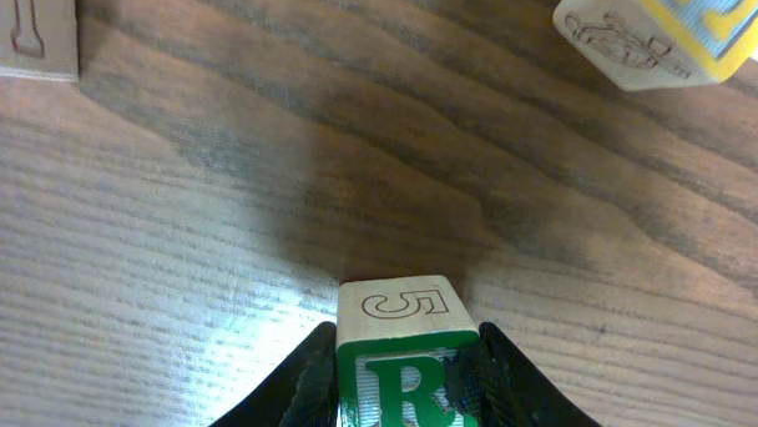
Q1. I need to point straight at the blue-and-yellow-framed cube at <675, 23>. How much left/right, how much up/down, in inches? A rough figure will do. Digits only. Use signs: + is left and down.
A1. (-2, -3)

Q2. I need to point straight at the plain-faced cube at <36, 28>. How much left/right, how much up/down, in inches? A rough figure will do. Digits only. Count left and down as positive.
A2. (3, -3)

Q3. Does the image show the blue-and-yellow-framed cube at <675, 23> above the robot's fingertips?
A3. yes

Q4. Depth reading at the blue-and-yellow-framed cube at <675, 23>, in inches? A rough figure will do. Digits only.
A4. 3

